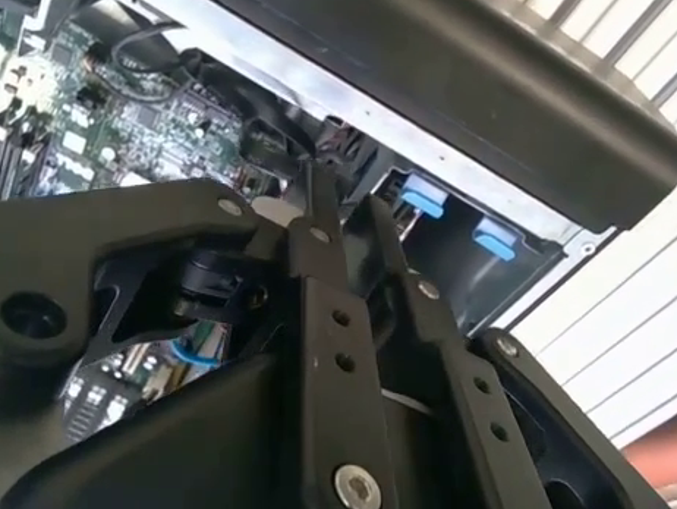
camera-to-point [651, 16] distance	30.2cm
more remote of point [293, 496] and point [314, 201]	Point [314, 201]
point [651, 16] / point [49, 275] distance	33.0cm
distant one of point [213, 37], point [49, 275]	Point [213, 37]
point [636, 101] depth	18.7cm
